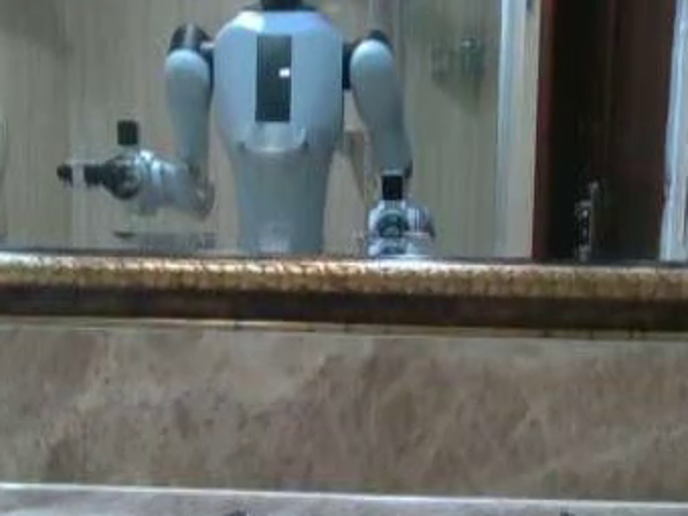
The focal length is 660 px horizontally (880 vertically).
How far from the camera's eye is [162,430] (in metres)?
0.66

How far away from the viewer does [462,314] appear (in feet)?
2.06

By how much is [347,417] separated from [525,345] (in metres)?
0.18

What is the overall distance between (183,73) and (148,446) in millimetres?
941

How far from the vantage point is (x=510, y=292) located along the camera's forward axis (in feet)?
2.02

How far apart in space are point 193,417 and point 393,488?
206 millimetres

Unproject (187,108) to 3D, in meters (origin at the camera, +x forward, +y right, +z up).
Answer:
(1.506, -0.349, 0.249)

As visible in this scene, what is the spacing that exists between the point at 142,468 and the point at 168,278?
0.492ft

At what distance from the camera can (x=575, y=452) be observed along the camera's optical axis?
0.63m

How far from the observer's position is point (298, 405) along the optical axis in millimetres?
646

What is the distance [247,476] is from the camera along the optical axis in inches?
25.70

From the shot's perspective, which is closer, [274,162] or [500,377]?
[500,377]

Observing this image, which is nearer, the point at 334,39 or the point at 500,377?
the point at 500,377

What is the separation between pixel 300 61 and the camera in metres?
1.41

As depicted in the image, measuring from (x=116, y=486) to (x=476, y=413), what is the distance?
365 mm

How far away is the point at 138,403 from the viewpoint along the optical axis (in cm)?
65.6

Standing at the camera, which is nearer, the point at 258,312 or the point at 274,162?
the point at 258,312

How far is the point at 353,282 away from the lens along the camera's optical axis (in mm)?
622

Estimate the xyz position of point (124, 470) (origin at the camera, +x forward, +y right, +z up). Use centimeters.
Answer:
(66.0, -22.0, -16.1)

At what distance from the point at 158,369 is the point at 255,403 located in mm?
99

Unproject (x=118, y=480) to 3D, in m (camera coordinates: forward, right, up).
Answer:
(0.661, -0.227, -0.169)
